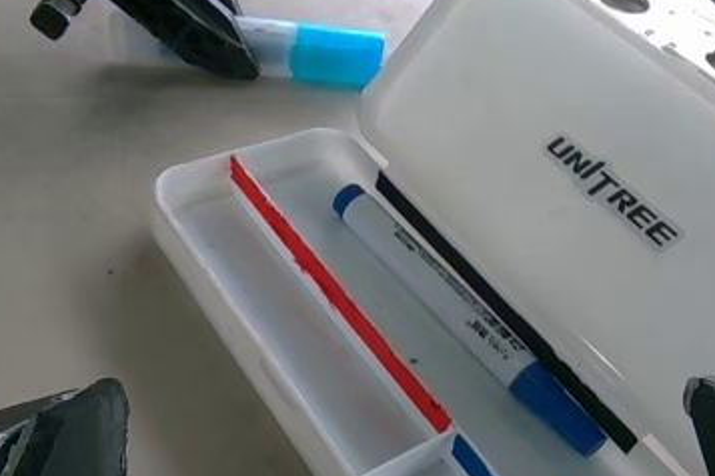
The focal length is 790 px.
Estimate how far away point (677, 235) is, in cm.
23.6
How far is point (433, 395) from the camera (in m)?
0.249
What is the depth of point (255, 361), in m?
0.243
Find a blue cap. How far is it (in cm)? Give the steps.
Pixel: (329, 57)
Endpoints: (333, 84), (340, 28)
Size in pixels = sqrt((340 - 333)^2 + (84 - 28)^2) = 56 px
True size ≈ 2.3 cm
Distance from the camera = focal length * true size / size in pixels = 790 * 2.3 / 56 = 32.4 cm
